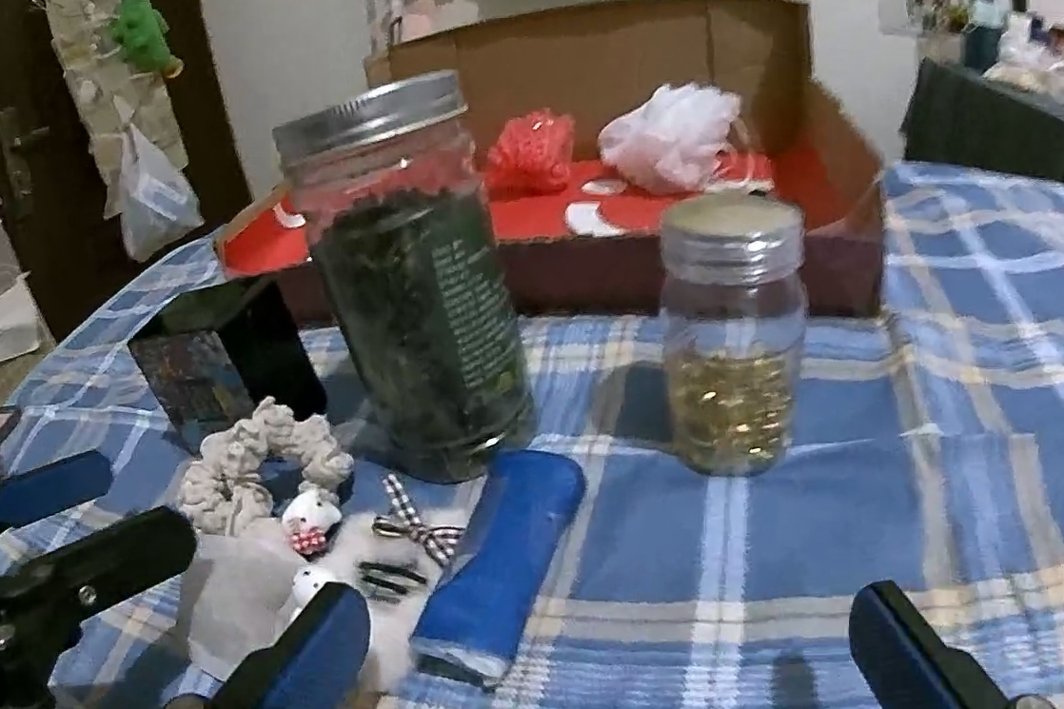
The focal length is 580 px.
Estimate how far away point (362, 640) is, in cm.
10.2
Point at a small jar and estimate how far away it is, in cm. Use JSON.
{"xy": [734, 340], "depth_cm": 15.8}
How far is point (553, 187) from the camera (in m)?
0.395
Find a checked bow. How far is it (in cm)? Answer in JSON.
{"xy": [414, 525], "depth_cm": 16.4}
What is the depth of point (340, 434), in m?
0.221
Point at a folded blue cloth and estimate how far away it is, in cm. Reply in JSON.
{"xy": [502, 569], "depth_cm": 14.3}
